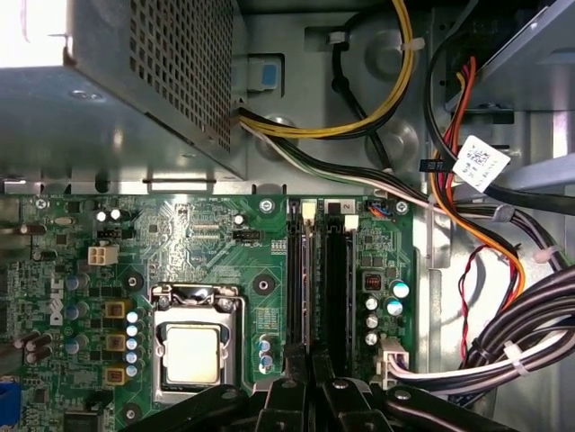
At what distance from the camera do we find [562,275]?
0.413ft

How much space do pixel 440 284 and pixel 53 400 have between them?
0.231 meters

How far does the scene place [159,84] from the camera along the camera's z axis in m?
0.091

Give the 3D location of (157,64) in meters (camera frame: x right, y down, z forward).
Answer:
(-0.032, -0.039, 0.090)

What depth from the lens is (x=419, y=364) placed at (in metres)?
0.199

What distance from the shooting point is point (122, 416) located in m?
0.198

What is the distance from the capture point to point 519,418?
0.656 feet

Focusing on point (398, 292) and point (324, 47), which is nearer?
point (398, 292)

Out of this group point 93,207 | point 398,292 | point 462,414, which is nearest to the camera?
point 462,414

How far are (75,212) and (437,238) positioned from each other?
20.6 cm

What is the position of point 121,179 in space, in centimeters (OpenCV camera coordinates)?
(-9.3, -2.3, 20.2)

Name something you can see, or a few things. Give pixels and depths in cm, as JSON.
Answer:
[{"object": "whitish latches", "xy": [310, 210], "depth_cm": 18.2}, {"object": "motherboard", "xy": [207, 234], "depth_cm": 19.8}, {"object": "processor socket", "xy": [193, 352], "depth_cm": 19.1}]

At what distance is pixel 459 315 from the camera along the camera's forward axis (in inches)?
7.95

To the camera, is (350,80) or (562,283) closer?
(562,283)

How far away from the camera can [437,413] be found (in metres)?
0.086

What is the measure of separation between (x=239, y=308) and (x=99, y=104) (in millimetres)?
139

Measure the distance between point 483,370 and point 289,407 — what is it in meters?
0.080

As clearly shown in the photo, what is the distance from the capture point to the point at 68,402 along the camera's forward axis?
202 millimetres
